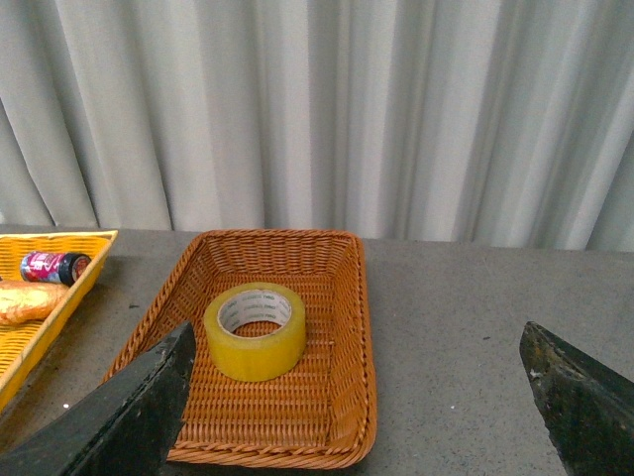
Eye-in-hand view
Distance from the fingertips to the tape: 13 inches.
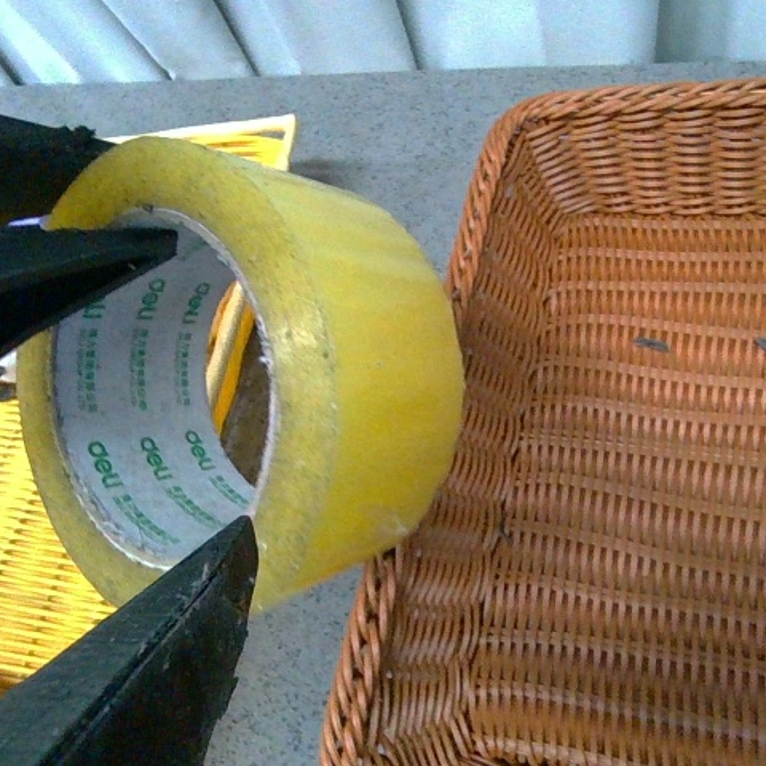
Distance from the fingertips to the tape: 5 inches.
